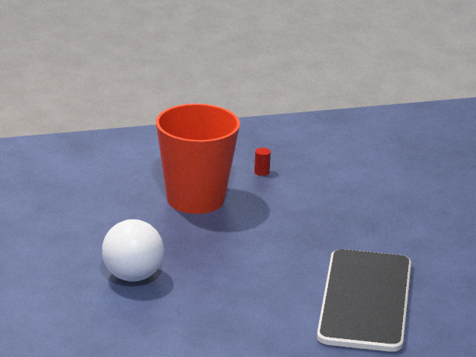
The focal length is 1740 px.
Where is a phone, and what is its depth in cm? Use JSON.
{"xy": [365, 300], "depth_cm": 157.4}
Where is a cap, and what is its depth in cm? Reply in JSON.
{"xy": [262, 161], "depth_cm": 178.4}
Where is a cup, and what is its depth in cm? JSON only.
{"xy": [196, 155], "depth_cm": 167.6}
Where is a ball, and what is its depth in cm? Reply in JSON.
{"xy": [132, 250], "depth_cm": 156.9}
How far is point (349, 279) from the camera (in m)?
1.606
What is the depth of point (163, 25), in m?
4.122
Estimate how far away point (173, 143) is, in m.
1.676
